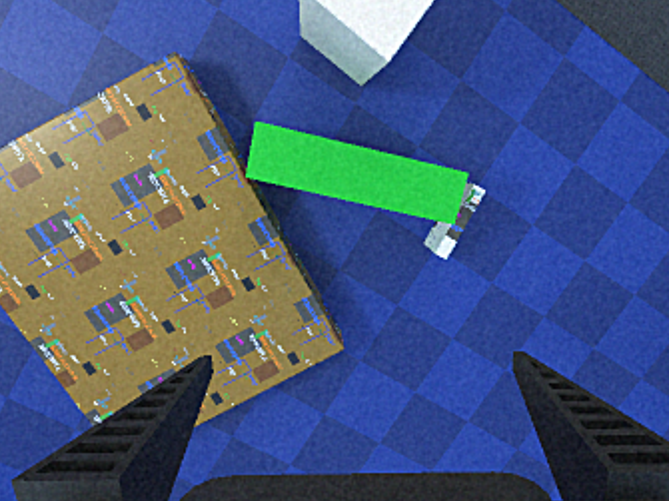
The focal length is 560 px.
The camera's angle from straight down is 12 degrees.
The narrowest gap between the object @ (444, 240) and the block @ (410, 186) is 12 mm.
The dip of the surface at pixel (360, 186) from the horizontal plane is 0 degrees.
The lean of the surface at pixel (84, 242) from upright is 90 degrees.
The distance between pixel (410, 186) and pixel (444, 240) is 65 mm.
